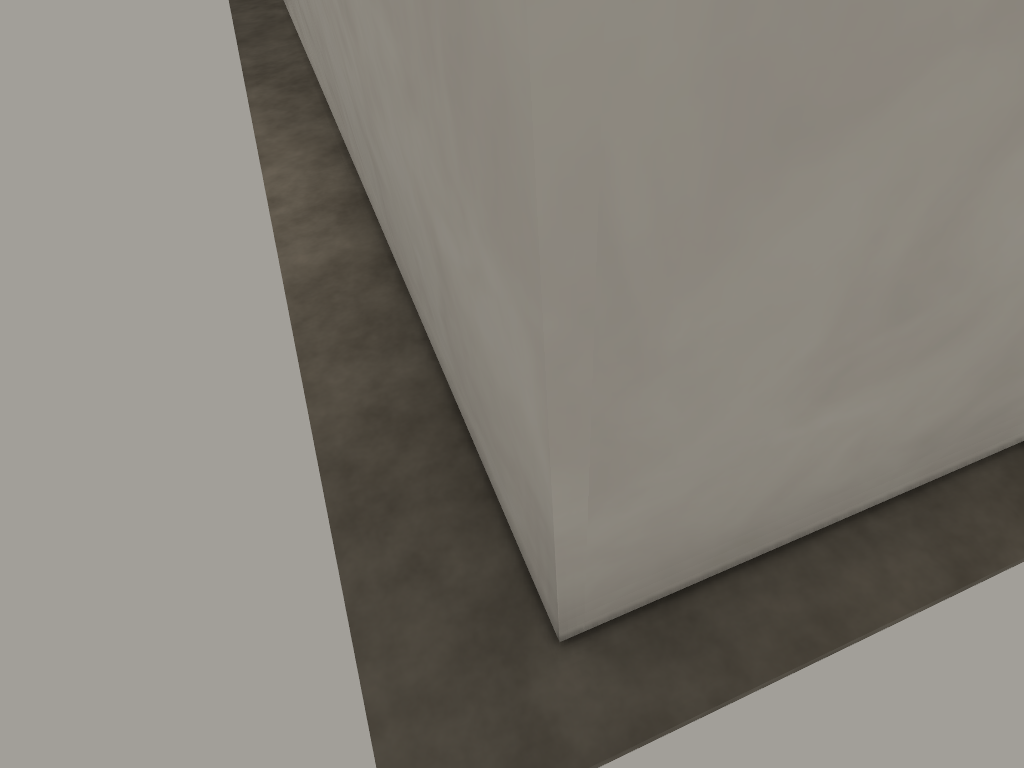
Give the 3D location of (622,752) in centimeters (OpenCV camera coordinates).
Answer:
(22.1, 73.7, 118.4)

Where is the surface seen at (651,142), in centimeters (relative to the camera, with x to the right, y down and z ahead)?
(12.1, -21.0, 51.5)

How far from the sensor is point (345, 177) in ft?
9.341

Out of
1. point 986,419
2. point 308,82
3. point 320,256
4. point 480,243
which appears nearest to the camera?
point 480,243

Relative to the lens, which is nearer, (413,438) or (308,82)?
(413,438)

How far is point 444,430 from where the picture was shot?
1.759 m

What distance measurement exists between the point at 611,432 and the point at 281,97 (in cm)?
364.0

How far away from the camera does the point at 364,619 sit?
54.96 inches

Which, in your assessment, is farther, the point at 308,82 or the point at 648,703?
the point at 308,82

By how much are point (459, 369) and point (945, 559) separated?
123.2 centimetres

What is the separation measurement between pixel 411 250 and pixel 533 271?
3.699 ft

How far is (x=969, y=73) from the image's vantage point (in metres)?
0.596

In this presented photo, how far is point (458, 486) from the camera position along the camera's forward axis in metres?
1.623

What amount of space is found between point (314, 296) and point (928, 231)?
1.965m

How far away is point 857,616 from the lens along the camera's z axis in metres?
1.314

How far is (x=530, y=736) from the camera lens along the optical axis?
1.207 m

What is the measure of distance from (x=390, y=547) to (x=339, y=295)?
43.09 inches

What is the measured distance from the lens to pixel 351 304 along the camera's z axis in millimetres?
2192

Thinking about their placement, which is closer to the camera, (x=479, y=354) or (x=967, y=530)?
(x=479, y=354)

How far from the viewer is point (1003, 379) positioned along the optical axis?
1.216 m

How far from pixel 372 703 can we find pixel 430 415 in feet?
2.610

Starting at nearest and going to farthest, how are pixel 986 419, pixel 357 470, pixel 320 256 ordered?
pixel 986 419 < pixel 357 470 < pixel 320 256

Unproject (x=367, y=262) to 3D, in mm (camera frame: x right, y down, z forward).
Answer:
(-577, -485, 2363)
